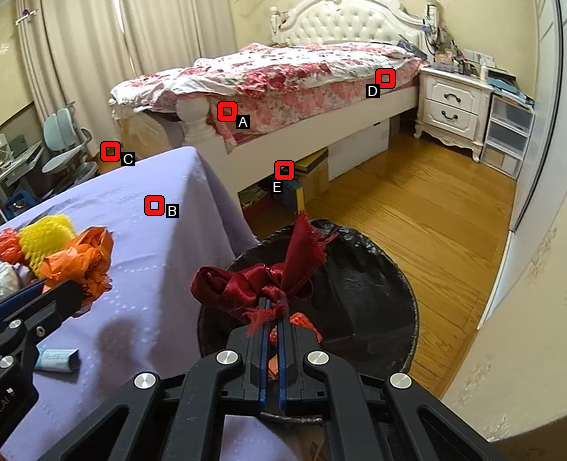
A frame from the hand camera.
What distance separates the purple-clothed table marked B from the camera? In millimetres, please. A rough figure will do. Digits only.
262
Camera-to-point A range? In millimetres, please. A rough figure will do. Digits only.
697
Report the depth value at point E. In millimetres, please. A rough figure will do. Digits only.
1072
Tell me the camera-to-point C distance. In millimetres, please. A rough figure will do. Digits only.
2336
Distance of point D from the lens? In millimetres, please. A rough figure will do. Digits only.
1157
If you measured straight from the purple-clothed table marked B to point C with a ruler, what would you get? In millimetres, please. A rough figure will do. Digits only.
2851
